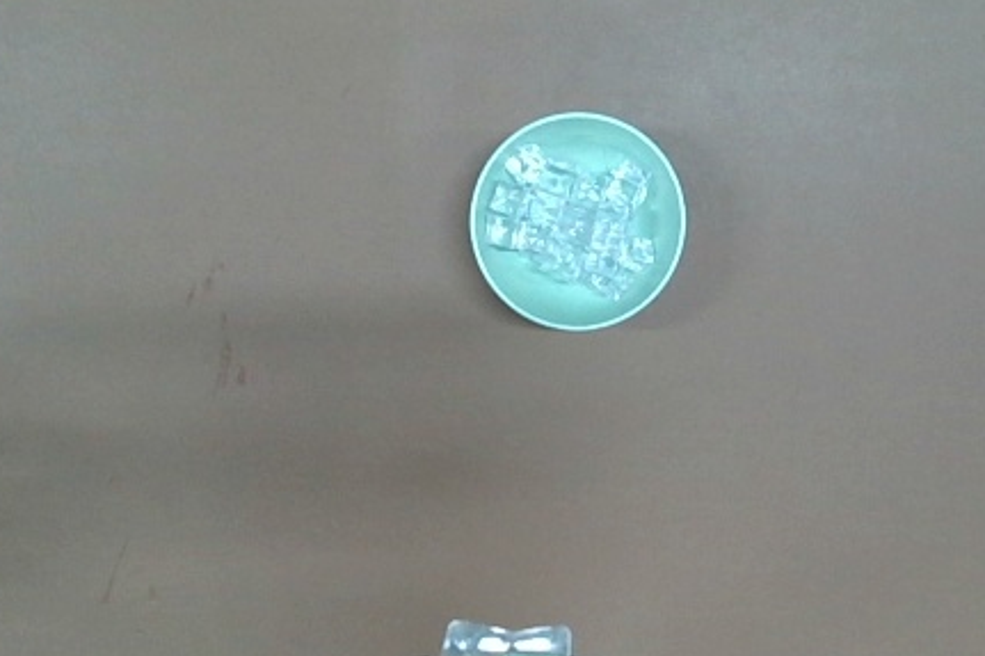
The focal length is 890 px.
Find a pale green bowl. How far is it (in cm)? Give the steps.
Position in the image: (588, 140)
Edge pixels: (577, 113), (577, 330)
Size in the image = 330 - 113 = 217 px
Actual size: about 13.6 cm
Distance from the camera = focal length * actual size / size in the image = 890 * 13.6 / 217 = 55.8 cm
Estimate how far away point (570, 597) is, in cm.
67.0
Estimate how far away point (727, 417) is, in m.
0.634
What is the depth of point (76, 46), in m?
0.585
